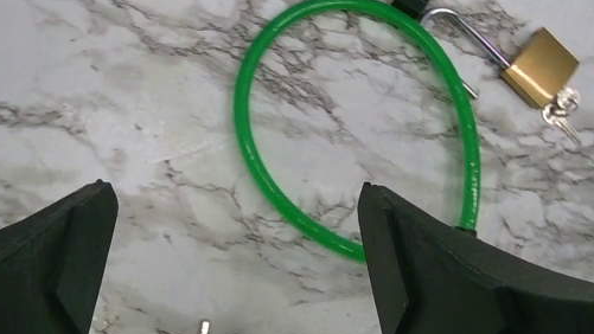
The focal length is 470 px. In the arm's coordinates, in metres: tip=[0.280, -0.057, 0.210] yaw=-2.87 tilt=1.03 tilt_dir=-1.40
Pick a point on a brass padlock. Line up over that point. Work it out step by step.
Brass padlock: at (538, 65)
Where the gripper would land: (202, 202)
Gap right in the picture ≈ 0.274 m
Gap up in the picture ≈ 0.113 m
Picture right, in the arm's axes = (cos(yaw), sin(yaw)) = (cos(-2.87), sin(-2.87)) = (-0.963, -0.268)
Picture up, in the arm's axes = (-sin(yaw), cos(yaw)) = (0.268, -0.963)
Move = gap right × picture right + gap up × picture up = 0.274 × (-0.963, -0.268) + 0.113 × (0.268, -0.963) = (-0.234, -0.182) m
Goal = tip + move = (0.280, -0.057) + (-0.234, -0.182) = (0.046, -0.239) m
Distance to move = √((-0.234)² + (-0.182)²) = 0.296 m
Lined up already (within 0.02 m)? 0.296 ≥ 0.02, so no
